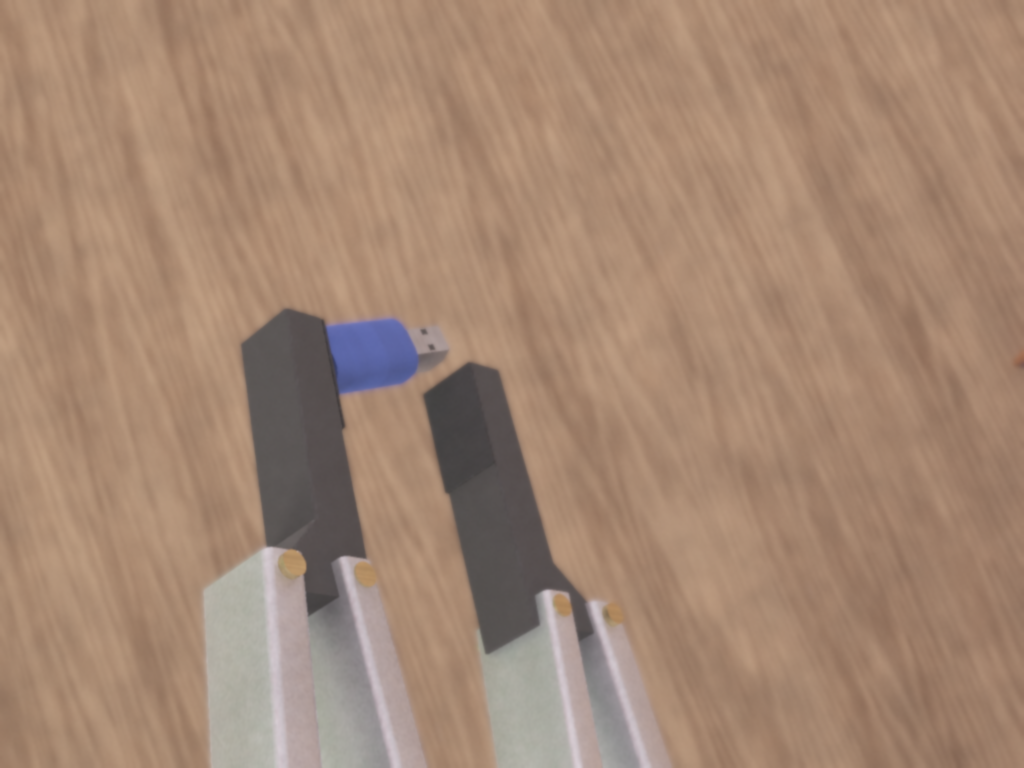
the point at (334, 342) camera depth: 1 ft
the point at (199, 627) ↔ the plug at pixel (383, 353) distance: 4 ft
the point at (163, 323) distance to camera: 6 ft
lens-to-plug at pixel (383, 353) distance: 1 ft
